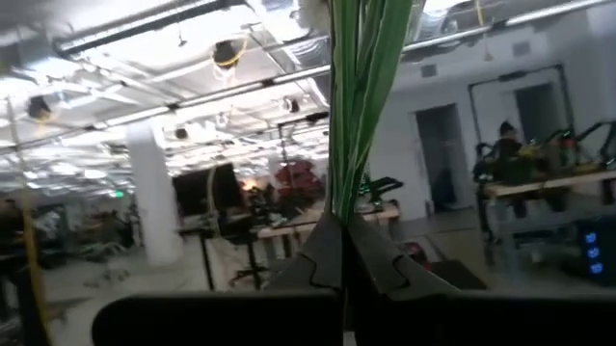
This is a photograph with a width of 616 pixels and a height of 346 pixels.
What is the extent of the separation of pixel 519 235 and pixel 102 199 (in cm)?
525.3

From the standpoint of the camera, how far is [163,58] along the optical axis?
3.440 metres

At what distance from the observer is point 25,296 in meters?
2.369

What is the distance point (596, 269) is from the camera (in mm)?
2397

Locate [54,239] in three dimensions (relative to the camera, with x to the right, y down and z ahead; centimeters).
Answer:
(-356.2, 93.5, 437.9)

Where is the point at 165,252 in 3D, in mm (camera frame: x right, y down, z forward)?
(-2057, 1141, 4497)

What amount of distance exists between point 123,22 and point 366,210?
2.760 meters

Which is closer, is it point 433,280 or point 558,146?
point 433,280

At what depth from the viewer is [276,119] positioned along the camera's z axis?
4.418m

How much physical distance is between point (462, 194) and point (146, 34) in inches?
157.25

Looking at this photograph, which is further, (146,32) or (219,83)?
(219,83)

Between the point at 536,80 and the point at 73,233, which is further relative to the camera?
the point at 73,233

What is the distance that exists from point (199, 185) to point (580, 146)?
145.37 inches

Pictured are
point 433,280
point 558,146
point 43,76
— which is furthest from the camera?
point 43,76

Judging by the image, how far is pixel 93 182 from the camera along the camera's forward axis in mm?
4505

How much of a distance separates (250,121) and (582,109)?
155.77 inches

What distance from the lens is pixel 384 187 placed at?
119.99 inches

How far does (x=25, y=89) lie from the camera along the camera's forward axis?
3333mm

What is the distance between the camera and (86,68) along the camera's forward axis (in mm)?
3278

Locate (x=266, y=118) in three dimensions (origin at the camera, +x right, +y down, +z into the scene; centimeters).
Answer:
(-58.3, -77.5, 442.2)

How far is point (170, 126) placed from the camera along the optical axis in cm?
446.7

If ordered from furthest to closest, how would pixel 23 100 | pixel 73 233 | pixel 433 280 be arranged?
pixel 73 233, pixel 23 100, pixel 433 280

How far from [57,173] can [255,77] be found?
10.393 ft
